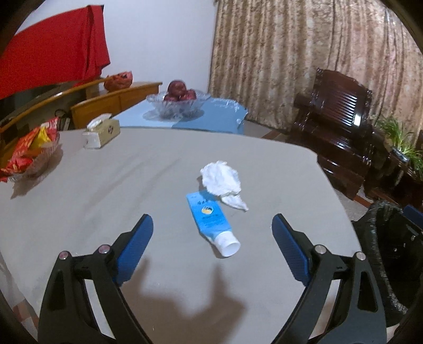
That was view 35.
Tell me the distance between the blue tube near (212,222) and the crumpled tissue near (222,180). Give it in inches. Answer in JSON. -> {"estimate_in": 3.2}
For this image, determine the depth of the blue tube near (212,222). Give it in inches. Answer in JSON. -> {"estimate_in": 9.4}
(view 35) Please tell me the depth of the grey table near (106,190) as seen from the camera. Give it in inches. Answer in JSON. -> {"estimate_in": 10.8}
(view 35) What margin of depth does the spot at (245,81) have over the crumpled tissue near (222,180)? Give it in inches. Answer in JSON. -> {"estimate_in": 66.3}
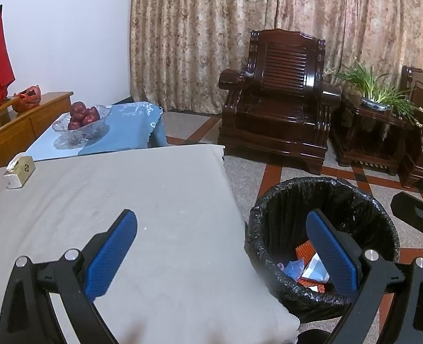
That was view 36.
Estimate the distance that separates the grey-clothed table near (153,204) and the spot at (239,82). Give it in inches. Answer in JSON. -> {"estimate_in": 45.2}
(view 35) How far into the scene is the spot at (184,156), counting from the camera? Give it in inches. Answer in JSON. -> {"estimate_in": 15.4}
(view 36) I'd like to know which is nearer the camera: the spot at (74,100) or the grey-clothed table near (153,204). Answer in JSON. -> {"estimate": "grey-clothed table near (153,204)"}
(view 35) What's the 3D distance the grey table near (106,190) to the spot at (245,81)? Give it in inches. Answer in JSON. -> {"estimate_in": 88.8}
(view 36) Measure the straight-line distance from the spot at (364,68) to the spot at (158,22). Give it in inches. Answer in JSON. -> {"estimate_in": 87.0}
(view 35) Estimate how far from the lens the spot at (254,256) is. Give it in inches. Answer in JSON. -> {"estimate_in": 7.9}
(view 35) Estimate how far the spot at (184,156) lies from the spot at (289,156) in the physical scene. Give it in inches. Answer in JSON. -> {"estimate_in": 11.4}
